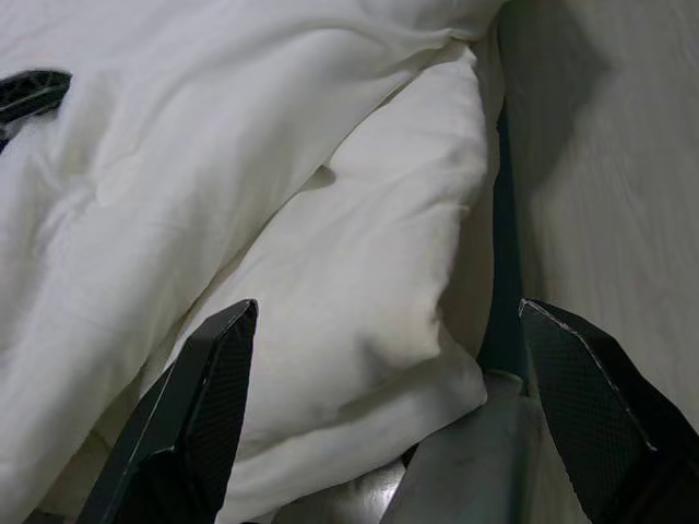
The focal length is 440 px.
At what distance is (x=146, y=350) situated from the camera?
0.229 meters

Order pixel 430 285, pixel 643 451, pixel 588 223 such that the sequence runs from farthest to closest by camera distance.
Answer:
1. pixel 588 223
2. pixel 430 285
3. pixel 643 451

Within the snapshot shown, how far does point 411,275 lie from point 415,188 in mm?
47

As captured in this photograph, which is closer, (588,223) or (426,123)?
(426,123)

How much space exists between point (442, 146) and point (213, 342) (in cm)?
16.6

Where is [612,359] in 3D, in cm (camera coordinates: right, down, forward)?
(4.8, 1.8, 8.1)

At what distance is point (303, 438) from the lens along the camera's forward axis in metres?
0.226

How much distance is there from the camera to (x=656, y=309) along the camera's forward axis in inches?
22.08

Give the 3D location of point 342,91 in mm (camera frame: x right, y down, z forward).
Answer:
(-3, -95, 256)

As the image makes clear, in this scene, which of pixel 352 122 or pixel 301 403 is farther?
pixel 352 122

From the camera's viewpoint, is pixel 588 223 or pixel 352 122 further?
pixel 588 223

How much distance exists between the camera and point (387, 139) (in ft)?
0.749

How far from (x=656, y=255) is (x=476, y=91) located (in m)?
0.496

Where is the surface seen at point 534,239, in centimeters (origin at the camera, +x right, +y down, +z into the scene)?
(27.2, -2.6, 64.7)

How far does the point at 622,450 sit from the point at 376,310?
4.56 inches

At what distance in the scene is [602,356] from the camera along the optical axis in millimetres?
81

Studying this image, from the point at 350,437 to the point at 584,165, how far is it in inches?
24.89

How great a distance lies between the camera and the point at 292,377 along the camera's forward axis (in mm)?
183

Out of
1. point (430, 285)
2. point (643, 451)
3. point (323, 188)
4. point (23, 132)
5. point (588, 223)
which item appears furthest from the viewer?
point (588, 223)

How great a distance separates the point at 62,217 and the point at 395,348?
24.9cm

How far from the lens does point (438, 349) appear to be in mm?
168

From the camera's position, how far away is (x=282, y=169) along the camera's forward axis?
0.243 metres

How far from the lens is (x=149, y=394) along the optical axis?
0.076m
